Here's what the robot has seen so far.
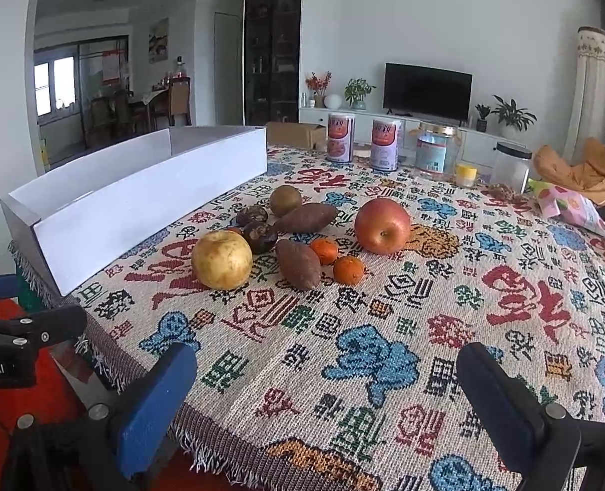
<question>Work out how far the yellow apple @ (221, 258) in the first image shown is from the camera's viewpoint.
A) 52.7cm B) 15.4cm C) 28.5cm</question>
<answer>C</answer>
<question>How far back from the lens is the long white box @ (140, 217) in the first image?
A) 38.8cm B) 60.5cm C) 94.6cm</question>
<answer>A</answer>
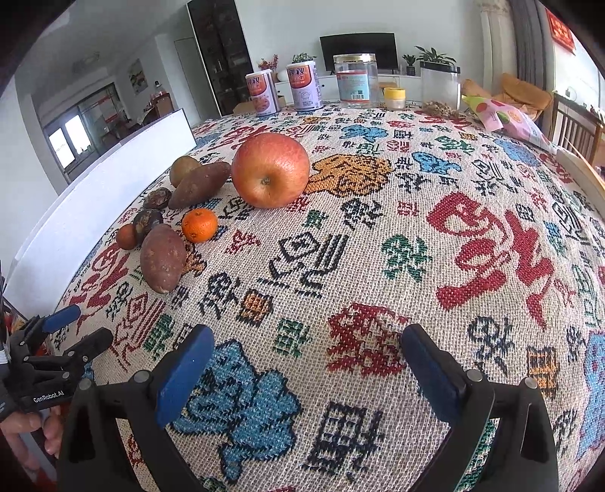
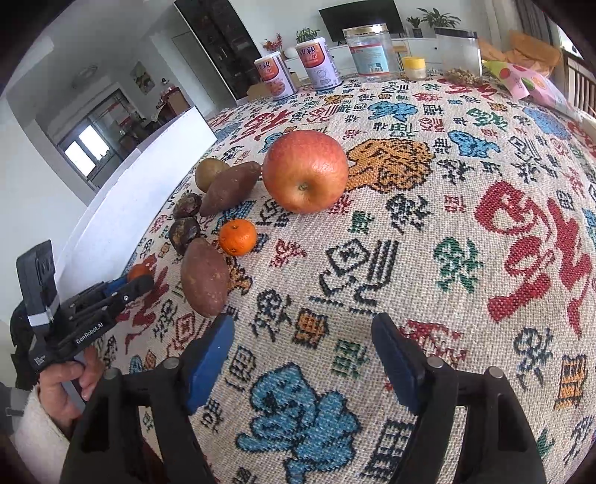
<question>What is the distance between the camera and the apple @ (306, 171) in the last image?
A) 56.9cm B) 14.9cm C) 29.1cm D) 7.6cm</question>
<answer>B</answer>
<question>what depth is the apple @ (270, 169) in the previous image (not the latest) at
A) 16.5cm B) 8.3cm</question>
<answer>A</answer>
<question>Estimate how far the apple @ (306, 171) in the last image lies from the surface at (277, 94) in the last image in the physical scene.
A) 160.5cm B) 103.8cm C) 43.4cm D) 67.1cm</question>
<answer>C</answer>
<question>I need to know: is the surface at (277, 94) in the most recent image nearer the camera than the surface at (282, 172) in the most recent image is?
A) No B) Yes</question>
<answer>A</answer>
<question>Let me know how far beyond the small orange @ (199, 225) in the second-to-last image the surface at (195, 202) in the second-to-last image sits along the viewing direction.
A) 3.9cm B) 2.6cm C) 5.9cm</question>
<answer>C</answer>
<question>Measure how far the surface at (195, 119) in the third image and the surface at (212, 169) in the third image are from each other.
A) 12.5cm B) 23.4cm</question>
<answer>B</answer>
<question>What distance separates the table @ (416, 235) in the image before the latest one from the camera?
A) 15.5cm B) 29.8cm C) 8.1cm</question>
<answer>A</answer>
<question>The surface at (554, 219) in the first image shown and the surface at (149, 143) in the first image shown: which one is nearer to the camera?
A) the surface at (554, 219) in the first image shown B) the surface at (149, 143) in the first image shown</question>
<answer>A</answer>
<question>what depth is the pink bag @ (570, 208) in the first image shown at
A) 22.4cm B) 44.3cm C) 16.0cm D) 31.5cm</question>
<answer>B</answer>
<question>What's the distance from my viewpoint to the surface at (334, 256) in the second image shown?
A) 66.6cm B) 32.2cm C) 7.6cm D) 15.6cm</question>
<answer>D</answer>
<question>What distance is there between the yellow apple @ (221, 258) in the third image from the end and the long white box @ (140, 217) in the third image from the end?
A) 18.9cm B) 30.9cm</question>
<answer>A</answer>
